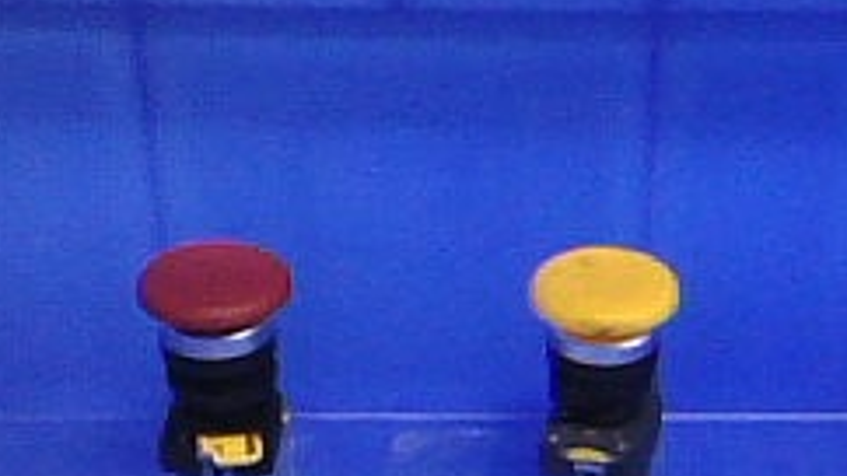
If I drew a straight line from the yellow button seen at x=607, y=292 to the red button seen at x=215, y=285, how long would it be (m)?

0.094 metres

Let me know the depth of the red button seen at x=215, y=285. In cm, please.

40.9 centimetres

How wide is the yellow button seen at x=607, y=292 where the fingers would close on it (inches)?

1.4 inches

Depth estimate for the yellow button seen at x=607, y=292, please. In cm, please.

40.8 centimetres

